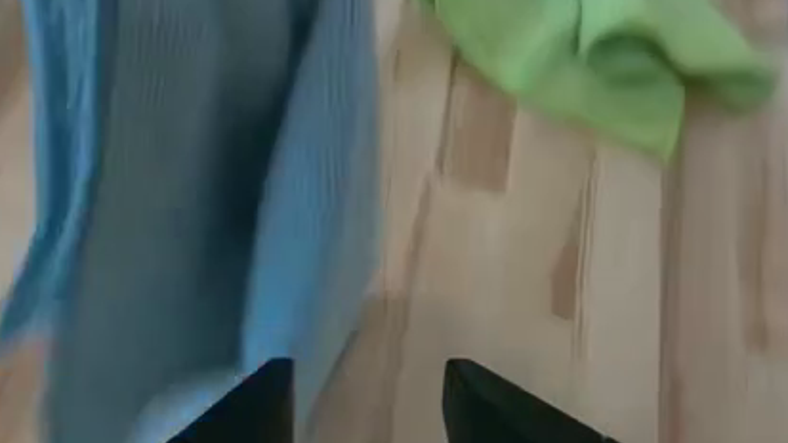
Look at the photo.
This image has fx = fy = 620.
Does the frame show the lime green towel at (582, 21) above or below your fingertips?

Above.

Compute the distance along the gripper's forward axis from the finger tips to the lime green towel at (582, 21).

308 mm.

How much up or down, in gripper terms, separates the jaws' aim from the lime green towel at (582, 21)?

Up 77 mm.

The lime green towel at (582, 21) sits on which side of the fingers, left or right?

Right.

